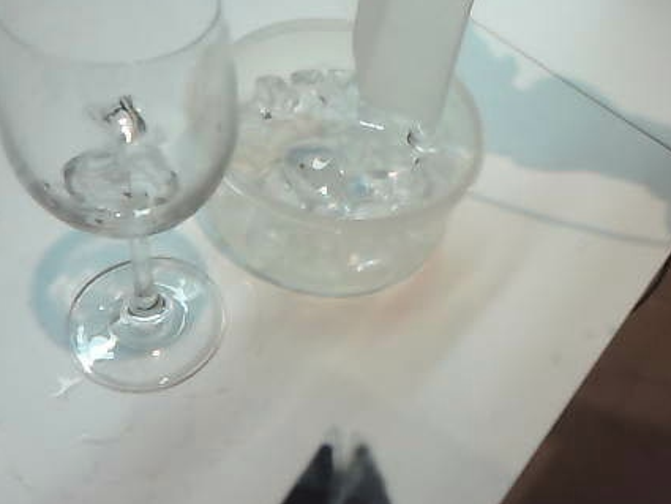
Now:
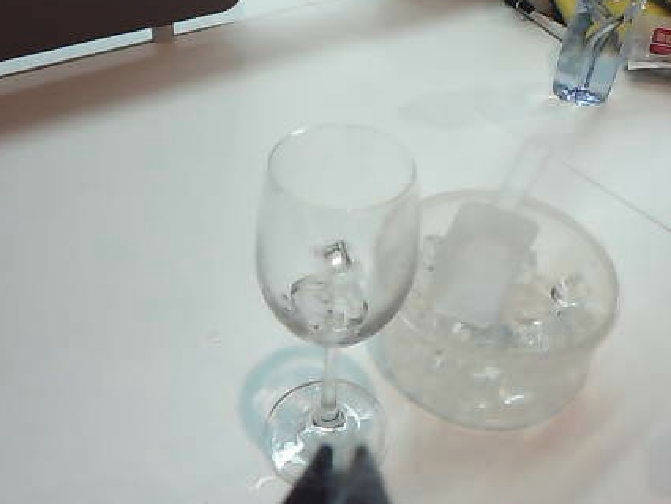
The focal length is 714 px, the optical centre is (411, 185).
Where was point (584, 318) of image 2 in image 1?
[445, 164]
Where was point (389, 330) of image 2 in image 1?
[216, 197]
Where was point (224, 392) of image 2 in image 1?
[10, 284]
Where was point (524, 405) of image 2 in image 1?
[382, 266]
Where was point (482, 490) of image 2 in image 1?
[336, 364]
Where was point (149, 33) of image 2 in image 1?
out of view
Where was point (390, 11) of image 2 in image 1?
out of view
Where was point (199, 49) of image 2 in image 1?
out of view
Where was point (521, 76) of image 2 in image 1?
out of view
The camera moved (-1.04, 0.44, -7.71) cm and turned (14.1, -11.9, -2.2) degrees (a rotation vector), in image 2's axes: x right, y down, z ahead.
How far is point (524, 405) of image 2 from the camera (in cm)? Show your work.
Same point in image 1: (382, 266)
Lens distortion: small
With the camera's turn undone = (382, 266) rotated by (-14.1, 11.9, 2.2) degrees = (528, 458)
Disparity in y = 458 - 405 = 53 px
Pixels from centre = 458 - 185 = 273 px
Depth = (focal length * move down - pixels from centre * move ahead) / disparity = (714 * 0.44 - 273 * (-7.71)) / 53 = (314.16 - (-2104.83)) / 53 = 2418.99 / 53 = 45.6 cm
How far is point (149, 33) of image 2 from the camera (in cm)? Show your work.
Same point in image 1: out of view, so can't triangulate
Depth by eye: about 79.4 cm
